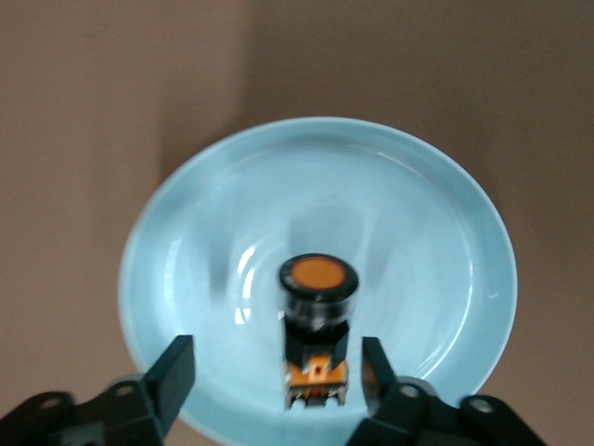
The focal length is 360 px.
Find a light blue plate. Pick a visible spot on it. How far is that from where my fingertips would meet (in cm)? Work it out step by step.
Where the fingertips would meet: at (277, 363), depth: about 16.4 cm
Light blue plate: at (359, 192), depth: about 16.6 cm
Ahead = object depth - fingertip depth = 16.6 - 16.4 = 0.2 cm
Right of the fingertips: about 3.8 cm
Down from the fingertips: about -7.8 cm
Distance = sqrt(ahead^2 + right^2 + down^2) = sqrt(0.2^2 + 3.8^2 + (-7.8)^2) = 8.7 cm
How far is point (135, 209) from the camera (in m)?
0.174
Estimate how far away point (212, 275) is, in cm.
18.0
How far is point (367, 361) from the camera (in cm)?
14.2
